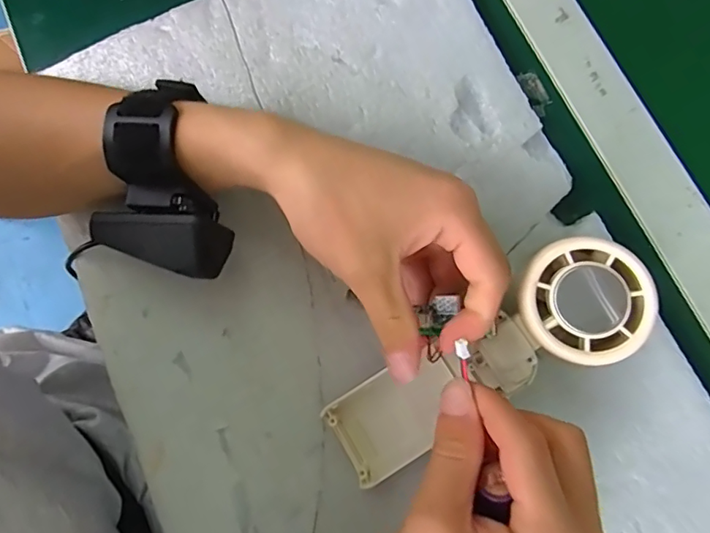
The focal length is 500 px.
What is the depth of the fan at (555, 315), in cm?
24.0
